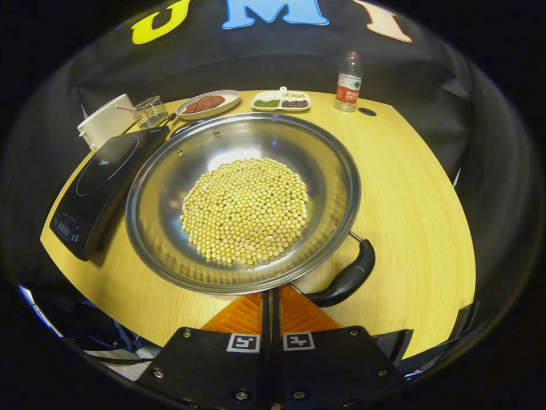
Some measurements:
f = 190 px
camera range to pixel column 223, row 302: 170 mm
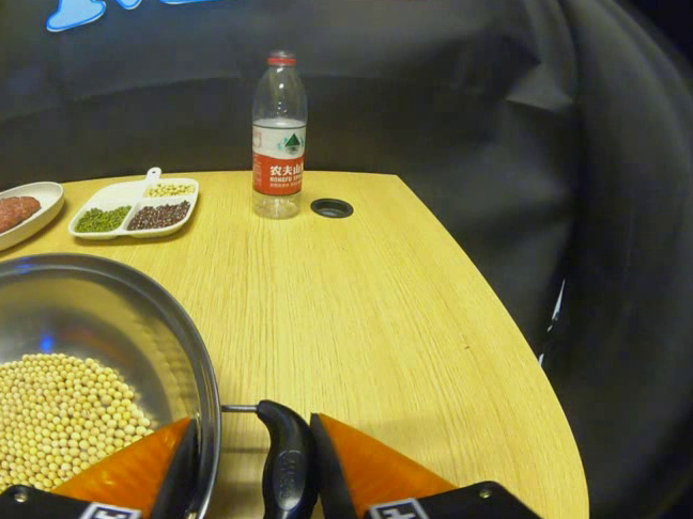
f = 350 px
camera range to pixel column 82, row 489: 56 mm
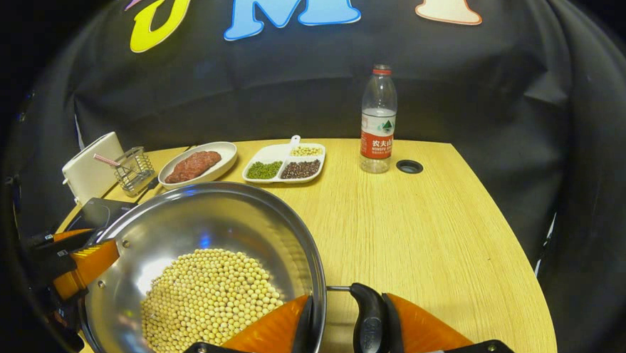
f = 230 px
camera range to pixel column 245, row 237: 226 mm
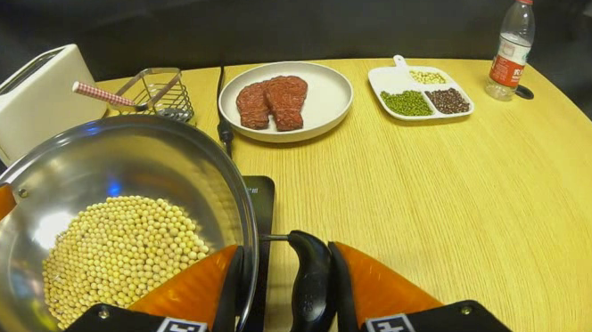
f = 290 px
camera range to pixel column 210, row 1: 439 mm
